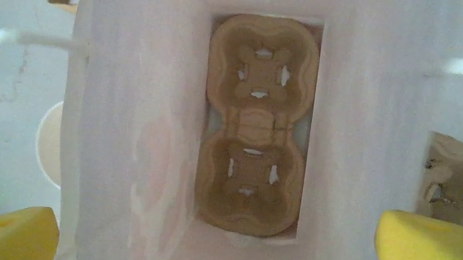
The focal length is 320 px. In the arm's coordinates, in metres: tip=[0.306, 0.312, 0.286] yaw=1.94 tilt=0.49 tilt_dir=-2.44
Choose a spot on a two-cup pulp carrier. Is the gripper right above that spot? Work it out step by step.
Two-cup pulp carrier: pixel (254, 125)
Where the gripper would land: (254, 142)
Error right in the image ≈ 0.000 m
Error up in the image ≈ 0.017 m
Image right, in the arm's axes = (cos(yaw), sin(yaw)) = (cos(1.94), sin(1.94)) = (-0.361, 0.933)
Image up, in the arm's axes = (-sin(yaw), cos(yaw)) = (-0.933, -0.361)
Move = error right × image right + error up × image up = 0.000 × (-0.361, 0.933) + 0.017 × (-0.933, -0.361) = (-0.016, -0.006) m
New position = tip + move = (0.306, 0.312) + (-0.016, -0.006) = (0.290, 0.306) m
Distance to move = √((-0.016)² + (-0.006)²) = 0.017 m
Lined up (within 0.02 m)? 0.017 < 0.02, so yes
